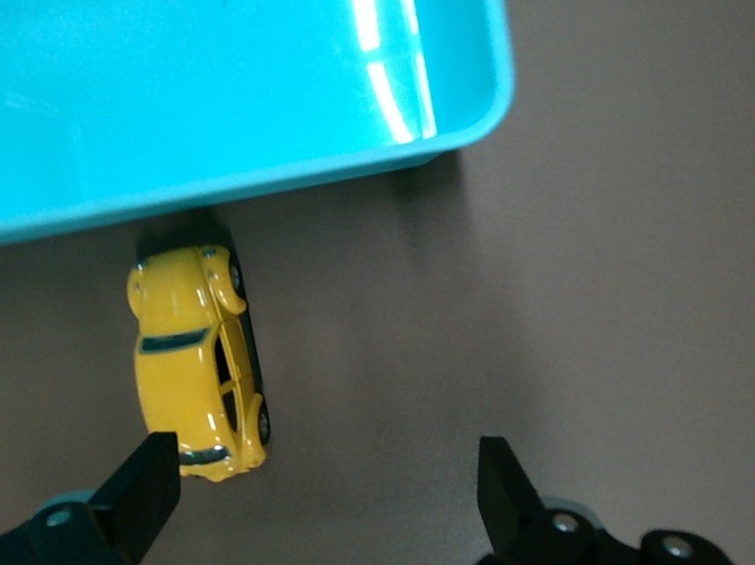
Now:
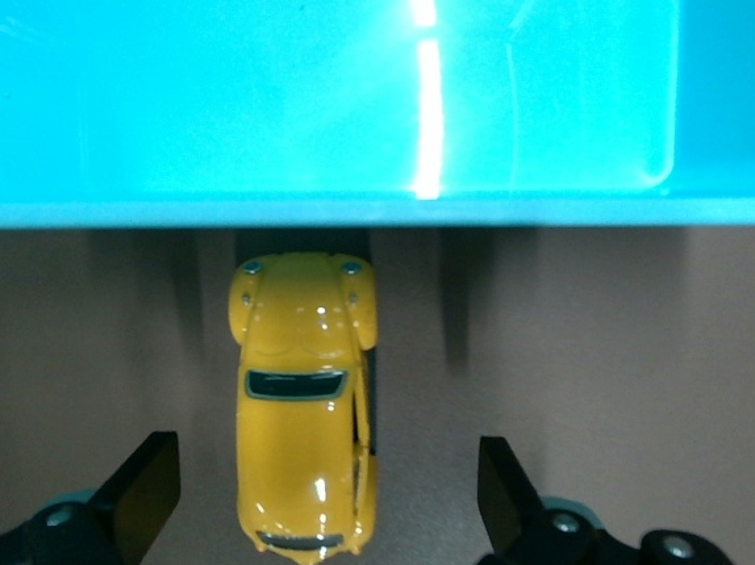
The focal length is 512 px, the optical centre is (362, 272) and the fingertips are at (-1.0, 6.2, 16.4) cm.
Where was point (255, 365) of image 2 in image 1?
[147, 332]
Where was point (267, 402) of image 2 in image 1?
[153, 356]
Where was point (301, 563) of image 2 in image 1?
[214, 479]
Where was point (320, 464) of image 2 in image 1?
[194, 395]
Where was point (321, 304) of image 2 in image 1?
[187, 282]
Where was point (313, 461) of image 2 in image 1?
[189, 394]
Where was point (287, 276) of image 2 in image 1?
[163, 267]
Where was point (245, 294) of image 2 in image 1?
[136, 285]
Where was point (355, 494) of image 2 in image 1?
[231, 415]
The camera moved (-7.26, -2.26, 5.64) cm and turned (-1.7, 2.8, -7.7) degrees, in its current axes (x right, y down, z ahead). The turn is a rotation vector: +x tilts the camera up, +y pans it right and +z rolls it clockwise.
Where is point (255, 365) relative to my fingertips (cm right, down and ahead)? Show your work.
Match in image 1: (147, 332)
Lens distortion: small
With the camera's turn undone = (147, 332) rotated by (1.7, -2.8, 7.7) degrees = (112, 286)
Parallax in x = 112 − 255 = -143 px
Pixels from centre = 112 − 362 = -250 px
Depth = (focal length × move right − pixels from centre × move ahead) / parallax = (512 × (-7.26) − (-250) × 5.64) / (-143) = (-3717.12 − (-1410)) / (-143) = -2307.12 / (-143) = 16.1 cm
Right of the camera = (x − centre x) × depth / focal length = (255 − 362) × 16.1 / 512 = -3.4 cm
Down from the camera = (y − centre y) × depth / focal length = (365 − 272) × 16.1 / 512 = 2.9 cm
Offset = (right, down, depth) − fingertips = (-3.4, 2.9, 16.1) − (-1.0, 6.2, 16.4) = (-2.4, -3.3, -0.3) cm
If I closed now, would that point be between the fingertips? no
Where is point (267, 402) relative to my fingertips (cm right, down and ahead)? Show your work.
Match in image 1: (153, 356)
Lens distortion: small
With the camera's turn undone = (153, 356) rotated by (1.7, -2.8, 7.7) degrees = (115, 311)
Parallax in x = 115 − 267 = -152 px
Pixels from centre = 115 − 362 = -247 px
Depth = (focal length × move right − pixels from centre × move ahead) / parallax = (512 × (-7.26) − (-247) × 5.64) / (-152) = (-3717.12 − (-1393.08)) / (-152) = -2324.04 / (-152) = 15.3 cm
Right of the camera = (x − centre x) × depth / focal length = (267 − 362) × 15.3 / 512 = -2.8 cm
Down from the camera = (y − centre y) × depth / focal length = (402 − 272) × 15.3 / 512 = 3.9 cm
Offset = (right, down, depth) − fingertips = (-2.8, 3.9, 15.3) − (-1.0, 6.2, 16.4) = (-1.8, -2.3, -1.1) cm
If I closed now, would that point be between the fingertips? no
